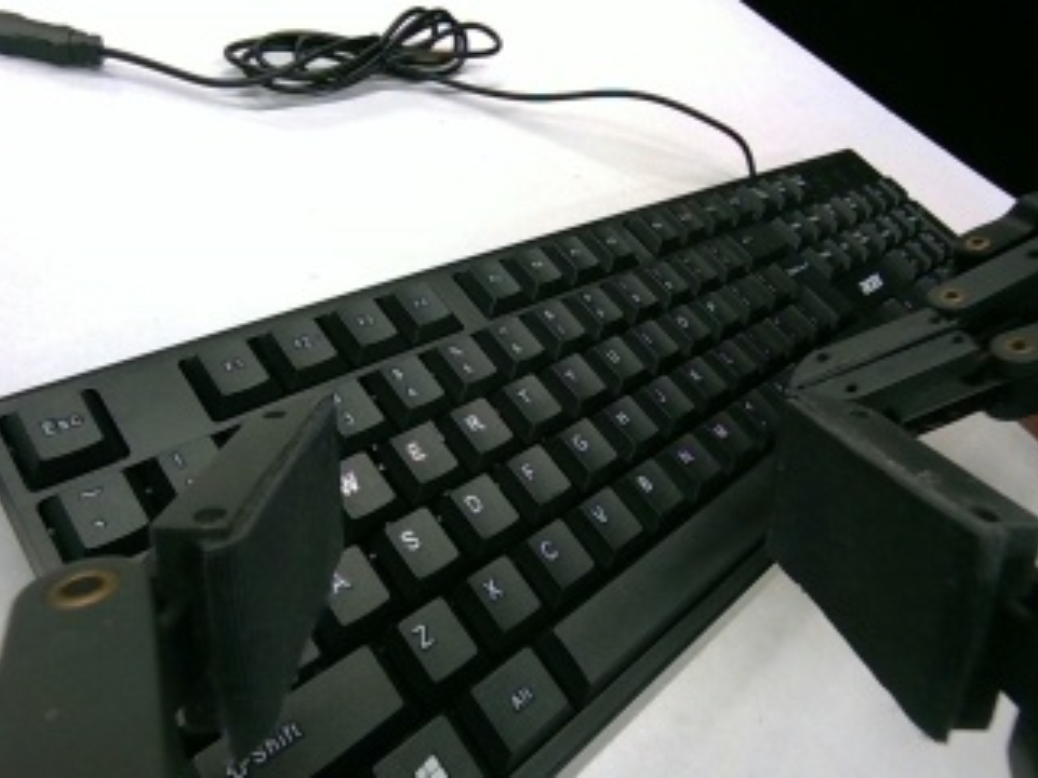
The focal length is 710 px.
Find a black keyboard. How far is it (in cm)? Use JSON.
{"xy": [553, 377], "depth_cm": 20.4}
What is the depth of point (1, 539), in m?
0.148
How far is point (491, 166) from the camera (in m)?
0.302
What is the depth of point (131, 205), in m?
0.219
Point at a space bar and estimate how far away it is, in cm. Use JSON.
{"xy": [601, 636], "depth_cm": 16.0}
